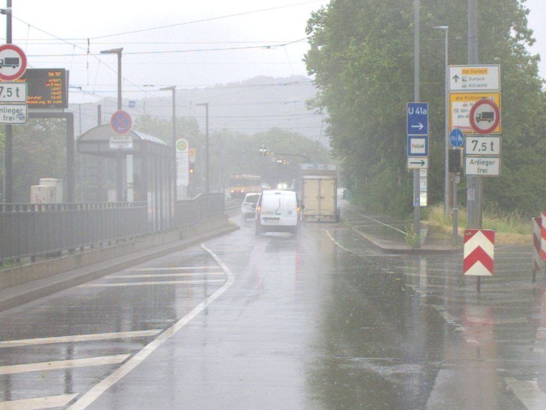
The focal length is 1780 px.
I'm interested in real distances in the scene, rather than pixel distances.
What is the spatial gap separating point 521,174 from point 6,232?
8.66m

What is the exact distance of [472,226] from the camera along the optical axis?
29278mm

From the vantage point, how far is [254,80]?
2919 centimetres

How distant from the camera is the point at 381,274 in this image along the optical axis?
1156 inches

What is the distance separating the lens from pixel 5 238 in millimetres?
25787

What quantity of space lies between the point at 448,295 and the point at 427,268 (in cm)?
57

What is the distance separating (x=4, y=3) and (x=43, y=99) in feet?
5.32

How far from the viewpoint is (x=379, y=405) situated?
1151 inches

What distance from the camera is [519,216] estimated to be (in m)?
29.2

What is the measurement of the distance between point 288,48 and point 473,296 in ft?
16.7

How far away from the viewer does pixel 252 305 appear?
29.3 m

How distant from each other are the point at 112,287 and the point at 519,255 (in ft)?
21.9

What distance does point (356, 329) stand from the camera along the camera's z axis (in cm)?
2937

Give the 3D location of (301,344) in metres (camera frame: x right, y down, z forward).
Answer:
(0.47, 2.28, 29.30)

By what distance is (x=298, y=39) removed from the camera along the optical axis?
29139mm

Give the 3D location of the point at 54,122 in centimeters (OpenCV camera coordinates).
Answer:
(-348, -130, 2857)

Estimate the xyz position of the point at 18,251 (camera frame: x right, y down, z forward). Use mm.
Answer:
(-3807, 689, 26783)

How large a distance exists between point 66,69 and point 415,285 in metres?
6.68
